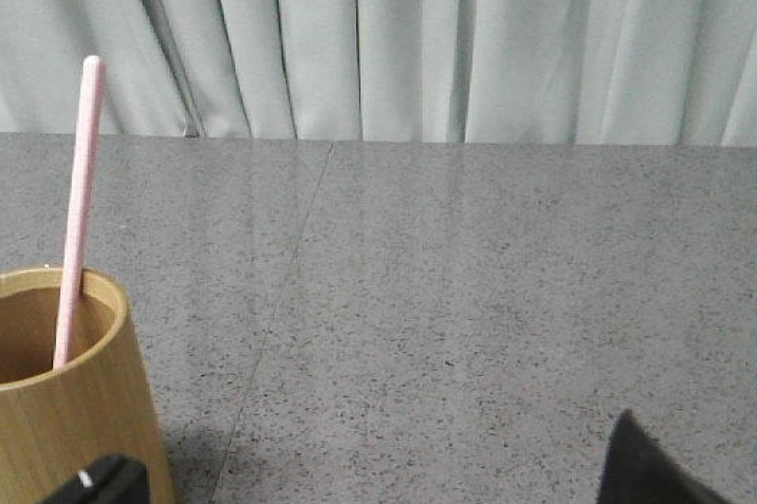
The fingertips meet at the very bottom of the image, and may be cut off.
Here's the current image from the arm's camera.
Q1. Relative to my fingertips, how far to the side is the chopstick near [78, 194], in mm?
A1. left 120

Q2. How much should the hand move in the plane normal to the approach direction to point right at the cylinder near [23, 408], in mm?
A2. left 123; down 53

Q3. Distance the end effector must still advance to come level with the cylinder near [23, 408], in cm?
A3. 12.8

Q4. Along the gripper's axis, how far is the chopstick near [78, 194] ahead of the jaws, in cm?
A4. 19.5

